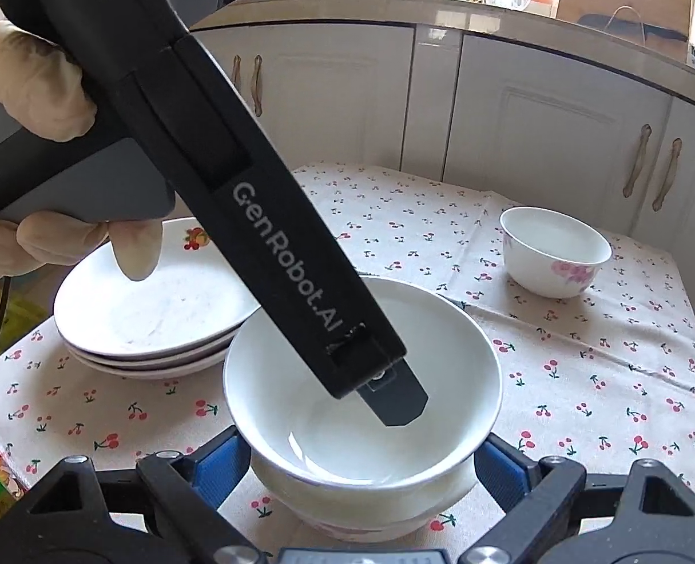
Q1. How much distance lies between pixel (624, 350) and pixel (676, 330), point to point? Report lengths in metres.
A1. 0.094 metres

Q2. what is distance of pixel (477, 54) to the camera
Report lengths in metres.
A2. 0.653 metres

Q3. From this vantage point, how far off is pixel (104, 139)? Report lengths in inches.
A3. 3.7 inches

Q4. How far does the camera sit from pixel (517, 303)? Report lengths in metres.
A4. 0.357 metres

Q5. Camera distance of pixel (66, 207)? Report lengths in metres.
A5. 0.107 metres

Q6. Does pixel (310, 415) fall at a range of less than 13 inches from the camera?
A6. yes

